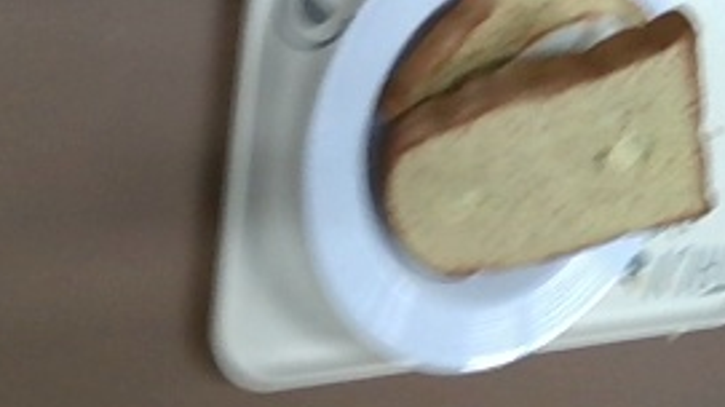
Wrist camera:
Planning a pinch grasp on the slice at (555, 156): how wide is it?
A. 1.6 centimeters
B. 13.9 centimeters
C. 6.8 centimeters
D. 3.3 centimeters
B
What depth would a depth sensor at the camera report for the white plate at (429, 322)?
A. 49.9 centimeters
B. 28.2 centimeters
A
